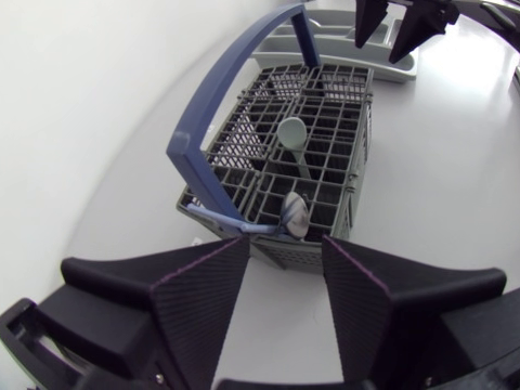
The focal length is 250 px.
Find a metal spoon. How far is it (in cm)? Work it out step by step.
Pixel: (295, 211)
Endpoints: (295, 192), (295, 237)
Span in pixels = 237 - 192 = 45 px
True span ~ 3.0 cm
Depth = focal length * true span / span in pixels = 250 * 3.0 / 45 = 16.7 cm
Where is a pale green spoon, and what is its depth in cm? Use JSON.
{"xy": [291, 132], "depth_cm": 20.2}
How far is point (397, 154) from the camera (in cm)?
32.6
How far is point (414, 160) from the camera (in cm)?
31.4
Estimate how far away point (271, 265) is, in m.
0.27
